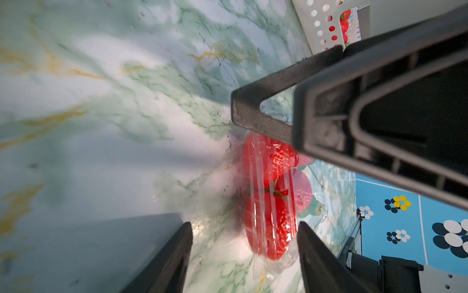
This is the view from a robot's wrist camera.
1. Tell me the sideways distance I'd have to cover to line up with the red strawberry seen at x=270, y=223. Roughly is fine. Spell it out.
Two centimetres to the right.
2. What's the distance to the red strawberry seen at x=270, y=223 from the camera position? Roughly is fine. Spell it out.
Eleven centimetres.
